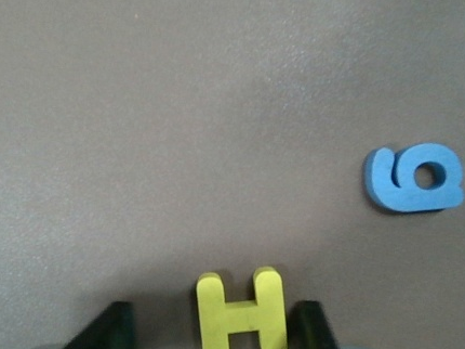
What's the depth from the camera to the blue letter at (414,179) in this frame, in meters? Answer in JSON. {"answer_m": 0.150}
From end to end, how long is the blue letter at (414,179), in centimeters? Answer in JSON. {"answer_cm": 3.4}
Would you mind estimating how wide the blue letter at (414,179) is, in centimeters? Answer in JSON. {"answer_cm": 2.3}
